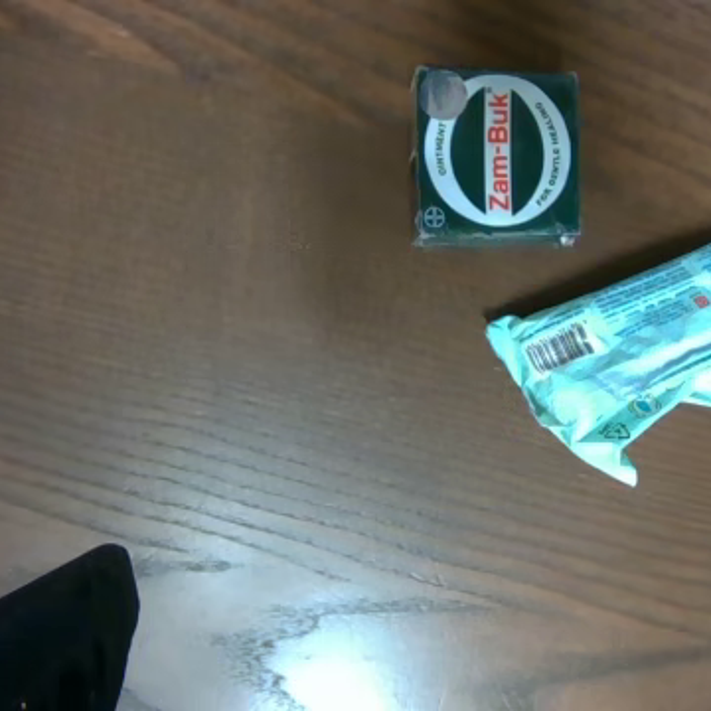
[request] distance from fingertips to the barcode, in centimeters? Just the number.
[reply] 16.0
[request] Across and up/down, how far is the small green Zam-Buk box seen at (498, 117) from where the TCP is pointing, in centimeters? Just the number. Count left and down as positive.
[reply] -2.0, -4.7
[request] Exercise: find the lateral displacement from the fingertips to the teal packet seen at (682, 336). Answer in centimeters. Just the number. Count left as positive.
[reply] -9.0
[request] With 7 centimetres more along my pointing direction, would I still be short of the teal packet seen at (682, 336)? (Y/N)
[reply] Y
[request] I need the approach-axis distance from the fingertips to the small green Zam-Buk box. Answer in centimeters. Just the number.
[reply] 18.2
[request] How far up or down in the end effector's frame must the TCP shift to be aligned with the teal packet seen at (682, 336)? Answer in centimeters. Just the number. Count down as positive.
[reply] 2.7
